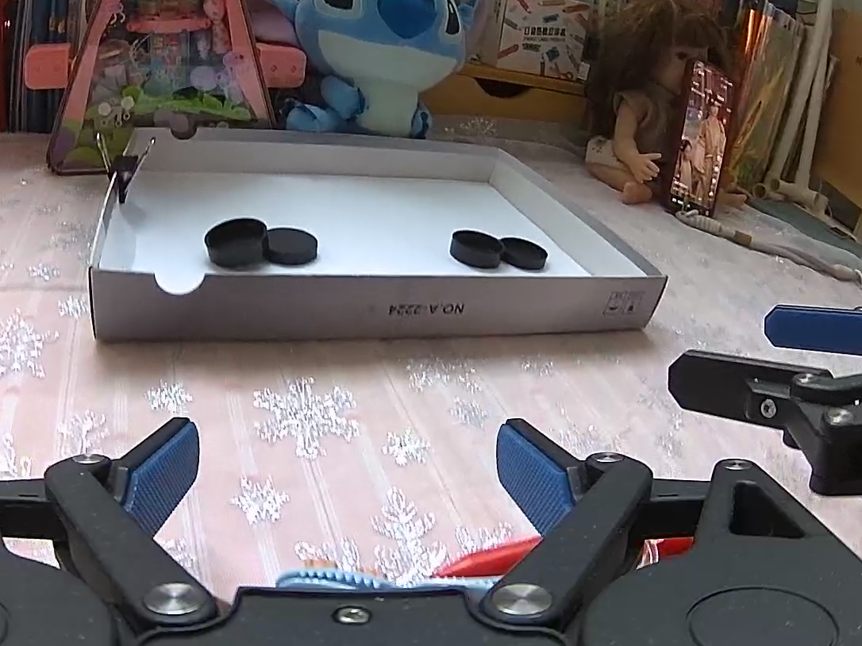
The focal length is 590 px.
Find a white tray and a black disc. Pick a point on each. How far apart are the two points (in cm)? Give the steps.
White tray: pixel (384, 205), depth: about 42.6 cm
Black disc: pixel (291, 248), depth: about 32.6 cm
Gap in the image plane: about 6.8 cm
Depth gap = 42.6 - 32.6 = 10.0 cm
Distance = sqrt(gap in the image plane^2 + depth gap^2) = sqrt(6.8^2 + 10.0^2) = 12.1 cm
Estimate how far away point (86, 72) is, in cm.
38.7
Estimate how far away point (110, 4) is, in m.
0.365
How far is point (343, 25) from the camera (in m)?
0.440
